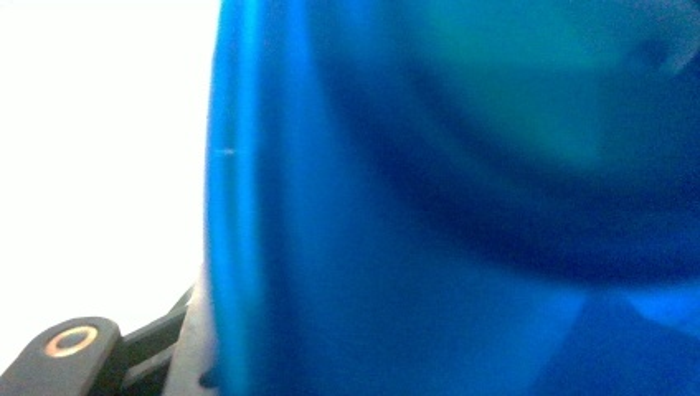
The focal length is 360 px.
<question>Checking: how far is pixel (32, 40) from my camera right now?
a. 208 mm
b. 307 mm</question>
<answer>a.</answer>
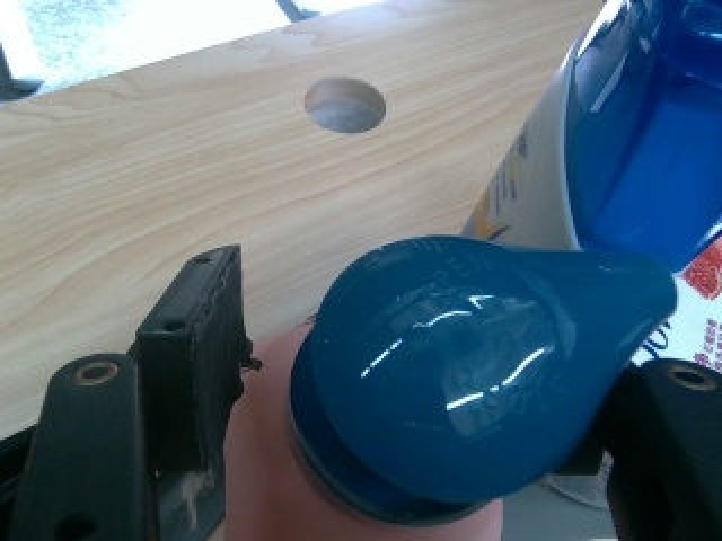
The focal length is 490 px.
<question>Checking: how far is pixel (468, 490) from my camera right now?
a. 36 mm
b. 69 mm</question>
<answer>b.</answer>
